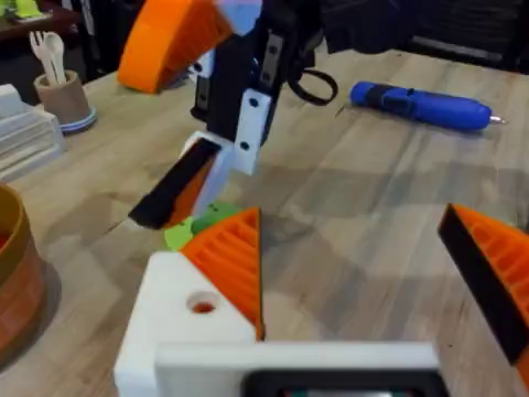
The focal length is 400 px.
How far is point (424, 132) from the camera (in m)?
0.594
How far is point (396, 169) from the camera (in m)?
0.520
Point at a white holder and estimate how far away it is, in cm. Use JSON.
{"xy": [0, 143], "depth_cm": 48.0}
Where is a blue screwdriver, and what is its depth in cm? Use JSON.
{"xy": [421, 107], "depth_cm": 59.8}
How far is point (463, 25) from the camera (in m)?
1.535
